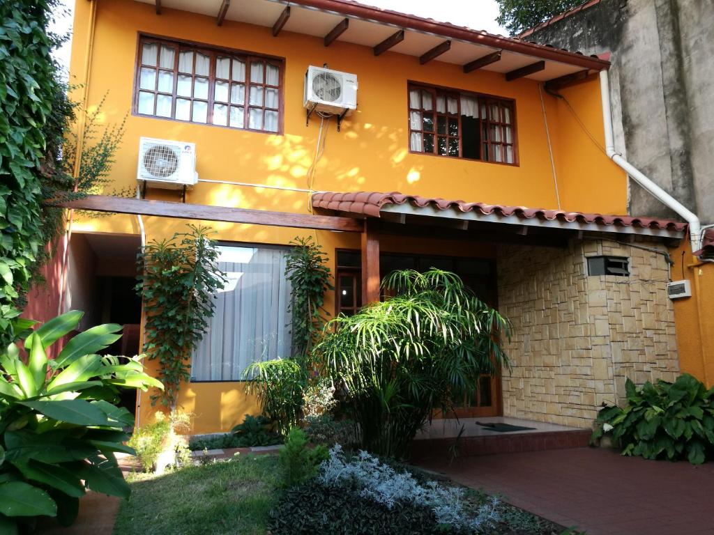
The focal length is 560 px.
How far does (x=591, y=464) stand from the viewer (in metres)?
6.27

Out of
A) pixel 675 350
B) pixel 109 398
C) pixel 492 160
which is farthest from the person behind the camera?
pixel 492 160

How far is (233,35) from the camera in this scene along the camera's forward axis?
795 cm

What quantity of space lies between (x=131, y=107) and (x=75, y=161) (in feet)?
3.46

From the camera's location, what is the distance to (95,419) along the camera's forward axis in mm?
3166

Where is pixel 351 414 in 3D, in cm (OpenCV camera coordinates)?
(-5, 152, 573)

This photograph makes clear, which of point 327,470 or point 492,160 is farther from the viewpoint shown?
point 492,160

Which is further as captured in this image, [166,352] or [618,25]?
[618,25]

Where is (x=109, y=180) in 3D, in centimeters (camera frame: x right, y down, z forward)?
(-313, -111, 704)

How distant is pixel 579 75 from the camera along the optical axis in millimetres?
9391

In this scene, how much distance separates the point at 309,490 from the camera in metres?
4.24

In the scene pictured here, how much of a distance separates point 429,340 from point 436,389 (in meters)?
0.47

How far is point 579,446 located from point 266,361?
4210 mm

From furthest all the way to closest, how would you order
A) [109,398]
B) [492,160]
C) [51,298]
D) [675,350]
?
[492,160], [675,350], [51,298], [109,398]

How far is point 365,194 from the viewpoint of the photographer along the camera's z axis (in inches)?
255

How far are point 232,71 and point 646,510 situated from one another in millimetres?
7244

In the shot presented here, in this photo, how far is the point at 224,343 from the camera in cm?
743

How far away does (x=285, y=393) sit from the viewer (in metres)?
6.34

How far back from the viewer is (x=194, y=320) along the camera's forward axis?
23.1 feet

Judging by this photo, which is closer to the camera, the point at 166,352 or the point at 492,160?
the point at 166,352

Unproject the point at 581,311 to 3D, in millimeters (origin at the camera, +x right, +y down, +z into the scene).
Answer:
(3085, 609, 7660)

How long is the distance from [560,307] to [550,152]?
3214 millimetres

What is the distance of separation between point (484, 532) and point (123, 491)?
7.81ft
